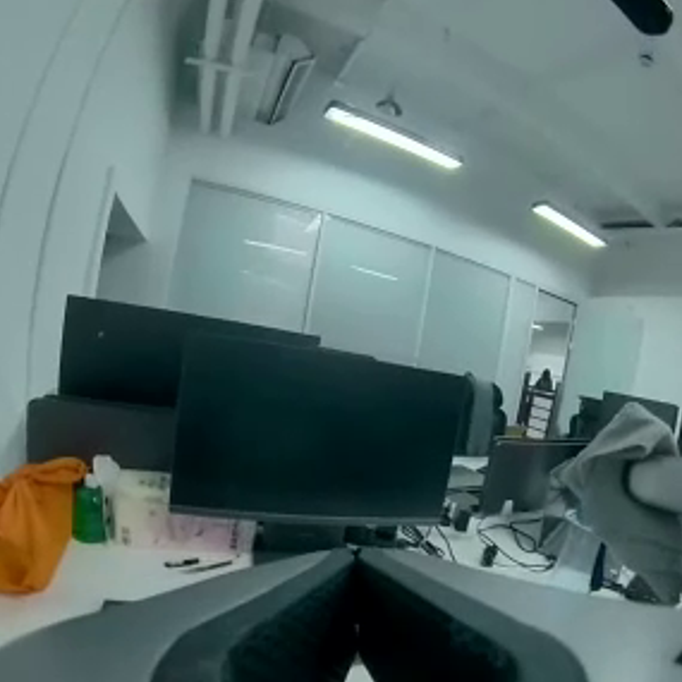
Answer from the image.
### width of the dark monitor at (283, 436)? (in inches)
Around 12.3 inches.

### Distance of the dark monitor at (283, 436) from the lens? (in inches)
Around 24.6 inches.

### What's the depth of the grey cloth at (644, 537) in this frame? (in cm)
Around 14.5 centimetres.

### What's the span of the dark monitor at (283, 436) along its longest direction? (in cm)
Around 51.7 centimetres.

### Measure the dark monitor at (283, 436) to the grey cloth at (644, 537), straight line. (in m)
Around 0.550 metres.

